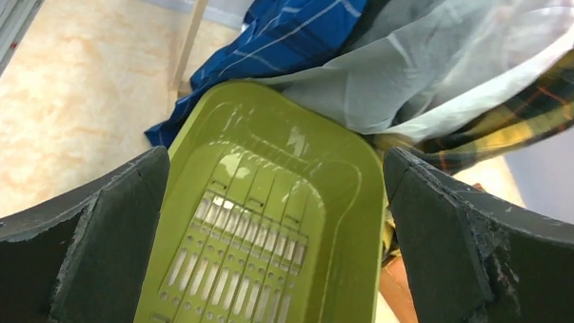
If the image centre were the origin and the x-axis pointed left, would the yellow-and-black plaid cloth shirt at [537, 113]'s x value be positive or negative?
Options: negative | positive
negative
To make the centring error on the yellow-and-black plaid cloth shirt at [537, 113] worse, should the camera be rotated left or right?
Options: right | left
left
